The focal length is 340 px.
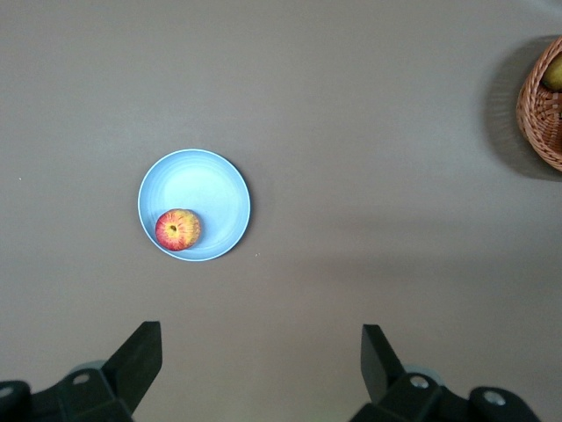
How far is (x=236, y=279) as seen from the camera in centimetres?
64.2

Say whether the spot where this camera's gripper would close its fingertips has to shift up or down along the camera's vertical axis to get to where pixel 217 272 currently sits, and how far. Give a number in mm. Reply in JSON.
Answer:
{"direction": "down", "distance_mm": 47}

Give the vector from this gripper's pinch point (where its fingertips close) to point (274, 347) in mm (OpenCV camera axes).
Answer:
(-8, 195, 494)

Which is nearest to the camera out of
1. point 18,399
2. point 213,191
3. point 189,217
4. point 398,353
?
point 18,399

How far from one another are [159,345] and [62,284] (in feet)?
2.031

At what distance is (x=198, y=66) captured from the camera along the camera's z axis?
0.596 m

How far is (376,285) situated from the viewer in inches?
25.37

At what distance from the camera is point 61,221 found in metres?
0.628

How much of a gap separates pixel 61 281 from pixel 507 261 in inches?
33.33

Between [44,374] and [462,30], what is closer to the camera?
[462,30]

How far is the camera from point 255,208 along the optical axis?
62.6cm

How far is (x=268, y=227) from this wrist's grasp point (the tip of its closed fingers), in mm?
468

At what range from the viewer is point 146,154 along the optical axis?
613 millimetres

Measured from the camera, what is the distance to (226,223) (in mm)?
622

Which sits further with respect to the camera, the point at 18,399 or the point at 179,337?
the point at 179,337

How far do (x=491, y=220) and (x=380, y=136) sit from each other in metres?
0.262

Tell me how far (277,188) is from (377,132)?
20.7 centimetres

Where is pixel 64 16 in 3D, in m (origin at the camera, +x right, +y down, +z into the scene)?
(-0.380, -0.344, 0.586)

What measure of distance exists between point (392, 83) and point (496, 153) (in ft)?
0.757

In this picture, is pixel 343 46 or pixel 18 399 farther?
pixel 343 46

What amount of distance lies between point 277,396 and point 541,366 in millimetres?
522

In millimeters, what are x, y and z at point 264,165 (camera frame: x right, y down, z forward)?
(-34, -89, 617)

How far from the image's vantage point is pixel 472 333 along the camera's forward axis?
0.657m

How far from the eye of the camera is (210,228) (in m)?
0.624

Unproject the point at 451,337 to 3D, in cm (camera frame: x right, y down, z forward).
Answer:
(32.7, 23.8, 65.7)

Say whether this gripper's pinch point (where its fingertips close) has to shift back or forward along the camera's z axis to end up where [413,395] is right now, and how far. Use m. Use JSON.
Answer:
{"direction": "back", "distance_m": 0.066}

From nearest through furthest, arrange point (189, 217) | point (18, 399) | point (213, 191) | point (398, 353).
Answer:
point (18, 399) → point (189, 217) → point (213, 191) → point (398, 353)
